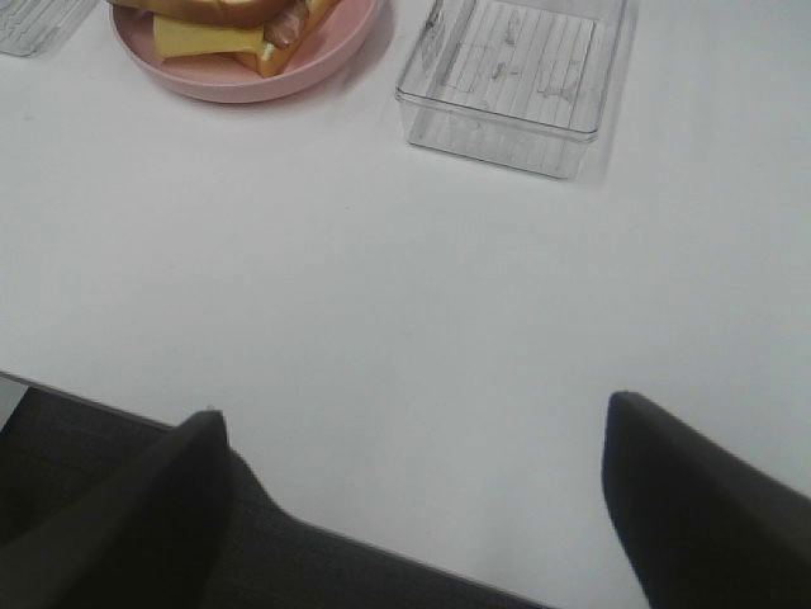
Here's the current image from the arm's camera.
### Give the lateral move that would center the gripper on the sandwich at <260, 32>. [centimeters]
The side offset from the fingertips to the sandwich at <260, 32> works out to 9.7 centimeters to the left.

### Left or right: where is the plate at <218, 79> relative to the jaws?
To reach the plate at <218, 79>, the hand has to go left.

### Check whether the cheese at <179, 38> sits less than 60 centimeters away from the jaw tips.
yes

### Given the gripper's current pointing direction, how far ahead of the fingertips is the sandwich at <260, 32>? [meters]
The approach depth from the fingertips to the sandwich at <260, 32> is about 0.399 meters.

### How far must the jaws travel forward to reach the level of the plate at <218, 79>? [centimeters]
Counting only the direction the gripper points, the plate at <218, 79> is ahead of the jaw tips by 40.1 centimeters.

